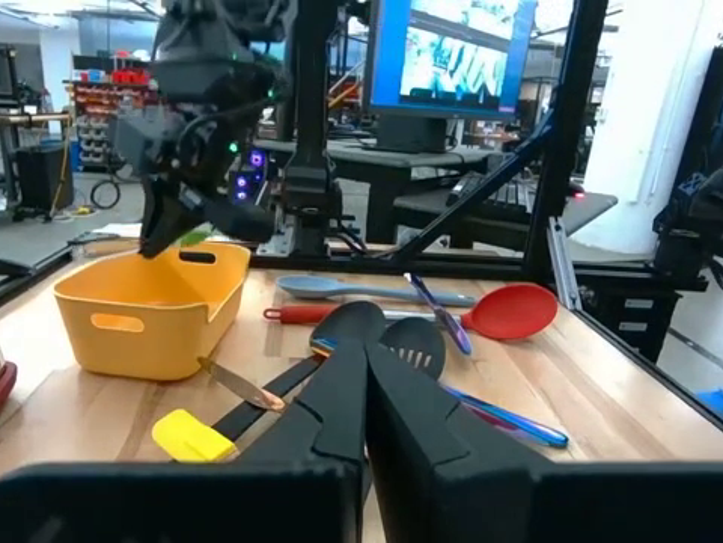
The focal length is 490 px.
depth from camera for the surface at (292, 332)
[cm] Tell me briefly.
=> The camera depth at the surface at (292, 332) is 49.9 cm.
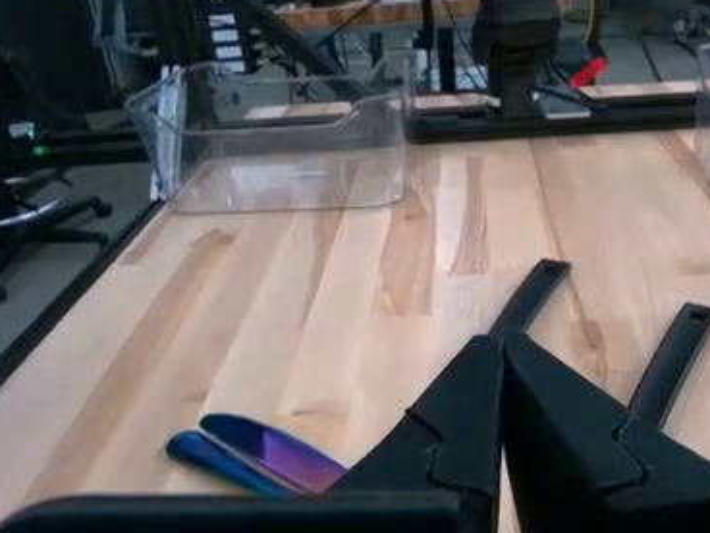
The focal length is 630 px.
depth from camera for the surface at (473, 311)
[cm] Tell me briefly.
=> The camera depth at the surface at (473, 311) is 42.4 cm.
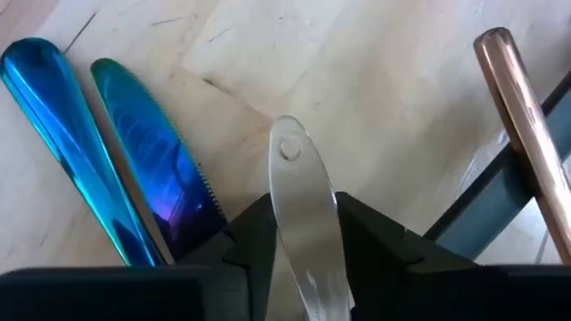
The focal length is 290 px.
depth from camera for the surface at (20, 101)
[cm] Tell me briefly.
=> The camera depth at the surface at (20, 101) is 8.7 cm.
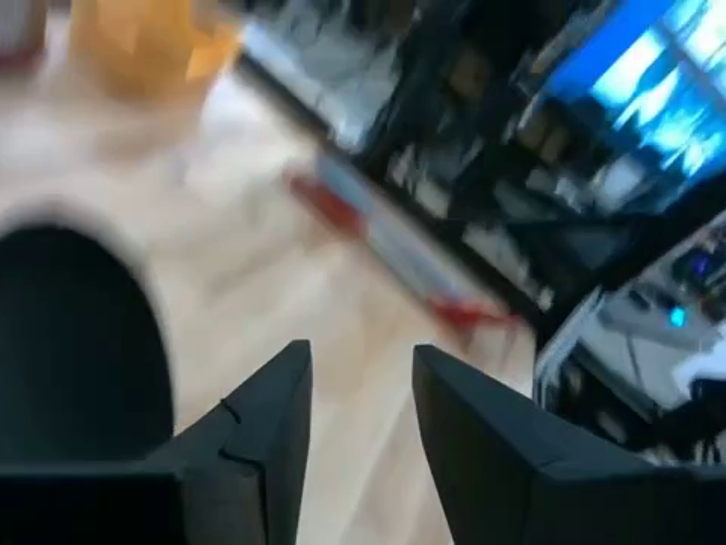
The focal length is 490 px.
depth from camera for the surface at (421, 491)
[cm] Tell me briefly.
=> The camera depth at the surface at (421, 491) is 37.0 cm.
